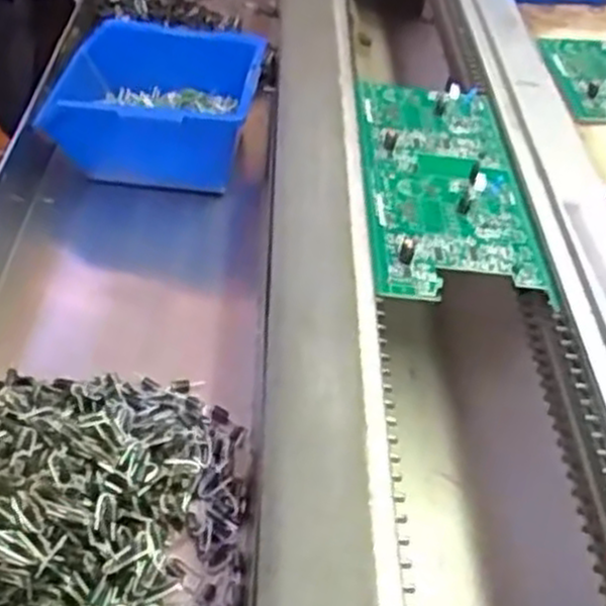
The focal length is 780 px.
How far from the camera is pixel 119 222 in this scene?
0.53 meters

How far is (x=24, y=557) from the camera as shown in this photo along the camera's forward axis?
30.2 cm

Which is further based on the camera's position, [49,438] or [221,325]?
[221,325]

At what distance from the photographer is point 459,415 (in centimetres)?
47.8

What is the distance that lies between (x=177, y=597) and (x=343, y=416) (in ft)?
0.33

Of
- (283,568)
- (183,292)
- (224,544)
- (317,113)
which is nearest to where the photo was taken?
(283,568)

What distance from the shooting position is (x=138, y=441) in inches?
13.91

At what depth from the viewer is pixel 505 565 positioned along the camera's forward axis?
40.9cm

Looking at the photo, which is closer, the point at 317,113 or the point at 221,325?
the point at 317,113

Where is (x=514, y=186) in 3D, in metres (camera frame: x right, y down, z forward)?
(0.128, -0.070, 0.475)

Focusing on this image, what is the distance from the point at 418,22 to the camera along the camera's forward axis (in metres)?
0.85

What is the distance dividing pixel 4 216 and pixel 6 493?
0.24m

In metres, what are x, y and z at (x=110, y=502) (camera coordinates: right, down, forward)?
(-0.080, 0.083, 0.325)

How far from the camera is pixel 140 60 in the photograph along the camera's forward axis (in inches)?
21.66

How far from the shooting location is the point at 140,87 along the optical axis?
56.0 centimetres

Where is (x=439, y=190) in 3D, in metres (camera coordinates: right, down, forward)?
(0.081, -0.066, 0.464)

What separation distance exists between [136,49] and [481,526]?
38.4 cm

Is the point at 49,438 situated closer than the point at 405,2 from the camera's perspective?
Yes

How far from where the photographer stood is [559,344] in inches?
15.43

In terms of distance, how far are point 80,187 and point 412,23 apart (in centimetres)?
48.6

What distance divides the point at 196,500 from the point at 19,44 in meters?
0.57

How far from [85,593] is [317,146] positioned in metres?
0.27

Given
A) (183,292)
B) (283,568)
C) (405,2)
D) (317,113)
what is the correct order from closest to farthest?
1. (283,568)
2. (317,113)
3. (183,292)
4. (405,2)
